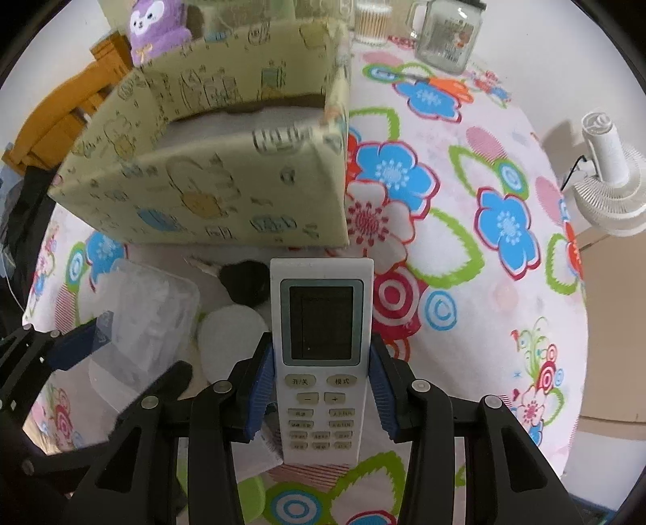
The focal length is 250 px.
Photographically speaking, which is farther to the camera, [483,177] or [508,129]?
[508,129]

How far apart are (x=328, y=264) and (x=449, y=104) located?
0.878 feet

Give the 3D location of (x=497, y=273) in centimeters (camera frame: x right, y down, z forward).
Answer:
(13.7, -0.3, 15.8)

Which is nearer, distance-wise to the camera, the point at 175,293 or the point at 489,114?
the point at 175,293

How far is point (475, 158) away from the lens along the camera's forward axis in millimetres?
186

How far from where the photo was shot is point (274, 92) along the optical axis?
174 millimetres

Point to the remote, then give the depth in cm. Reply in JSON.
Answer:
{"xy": [321, 360], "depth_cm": 10.7}

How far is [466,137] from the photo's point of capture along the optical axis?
194 mm

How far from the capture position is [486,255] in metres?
0.16

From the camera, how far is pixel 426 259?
16.3 cm

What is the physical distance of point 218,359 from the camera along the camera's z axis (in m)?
0.14

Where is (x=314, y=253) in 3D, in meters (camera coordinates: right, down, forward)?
(-0.005, -0.016, 0.166)

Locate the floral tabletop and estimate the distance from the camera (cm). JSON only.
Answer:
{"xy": [464, 283], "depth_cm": 15.7}

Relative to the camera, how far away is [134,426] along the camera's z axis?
4.9 centimetres

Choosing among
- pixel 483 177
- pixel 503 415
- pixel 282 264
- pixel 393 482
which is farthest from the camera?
pixel 483 177

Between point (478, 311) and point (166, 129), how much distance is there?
0.33 m

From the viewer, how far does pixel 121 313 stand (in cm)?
10.7

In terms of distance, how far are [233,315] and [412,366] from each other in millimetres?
117

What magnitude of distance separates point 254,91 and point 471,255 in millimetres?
229
